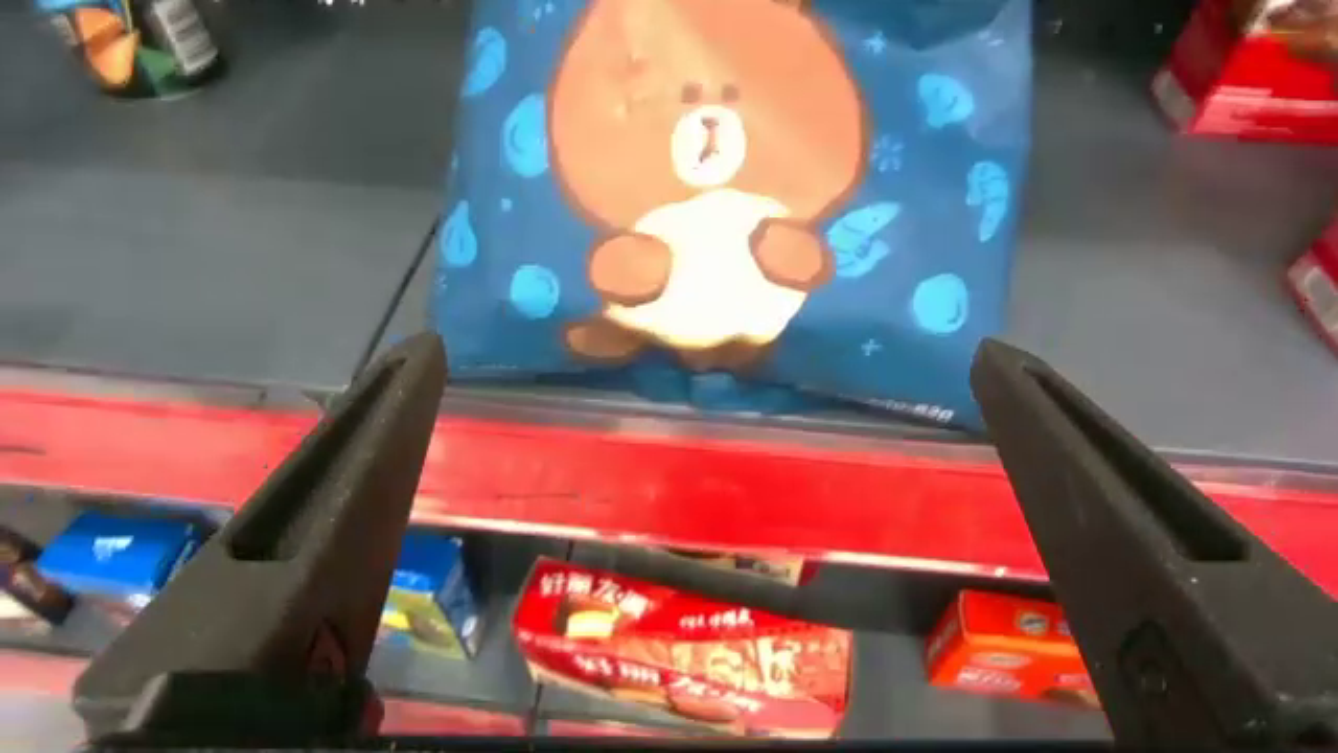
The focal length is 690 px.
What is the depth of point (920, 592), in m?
0.62
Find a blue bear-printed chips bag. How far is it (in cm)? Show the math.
Position in the image: (736, 164)
Edge pixels: (452, 161), (1016, 215)
Apparent size = sqrt((1016 - 452)^2 + (215 - 161)^2) = 567 px
True size: about 16.5 cm
Distance = focal length * true size / apparent size = 690 * 16.5 / 567 = 20.1 cm
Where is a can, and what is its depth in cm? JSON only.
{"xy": [141, 40], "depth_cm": 35.3}
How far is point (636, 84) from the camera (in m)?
0.18
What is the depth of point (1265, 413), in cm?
23.2
